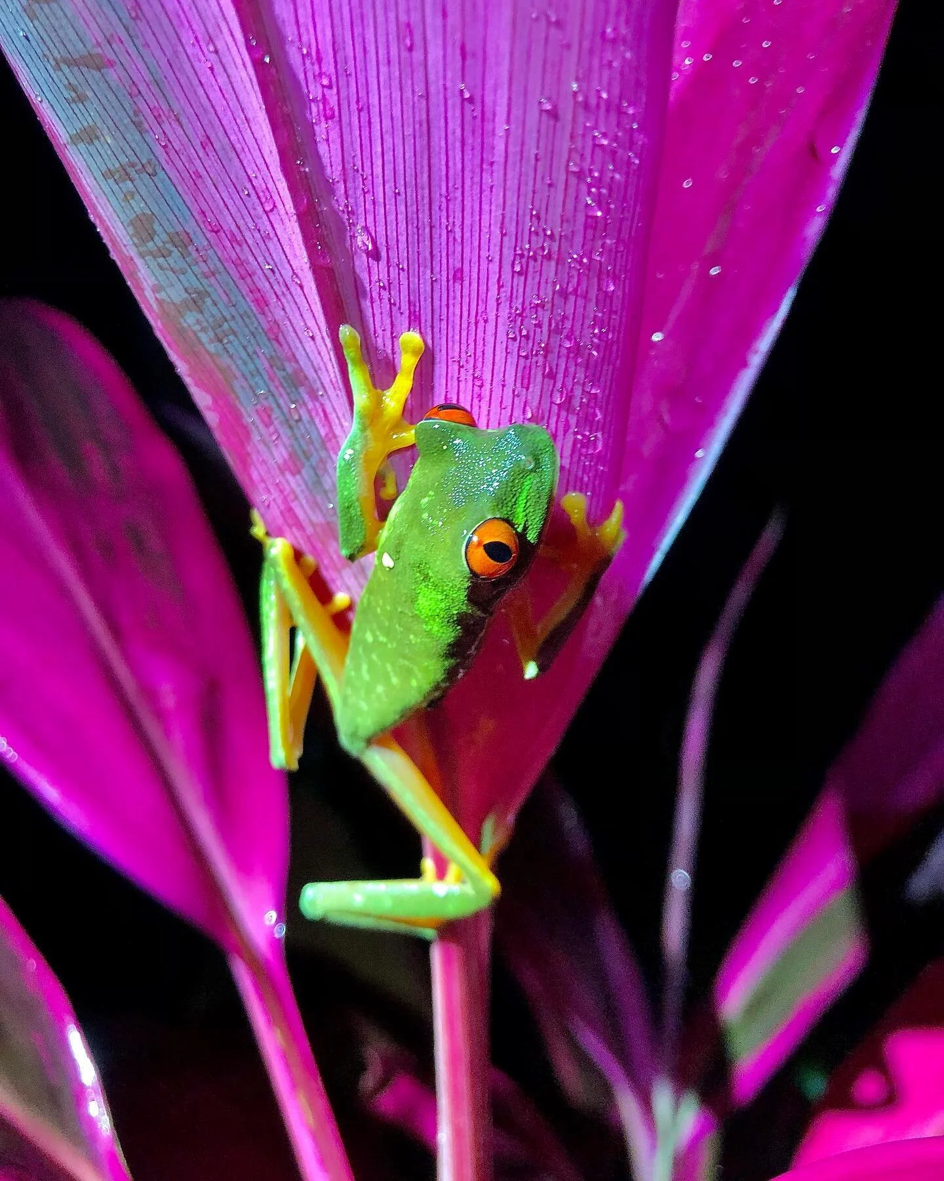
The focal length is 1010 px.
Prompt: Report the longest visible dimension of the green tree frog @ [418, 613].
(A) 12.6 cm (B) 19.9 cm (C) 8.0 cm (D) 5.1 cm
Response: C

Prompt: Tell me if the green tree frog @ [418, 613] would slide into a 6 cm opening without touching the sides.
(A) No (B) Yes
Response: B

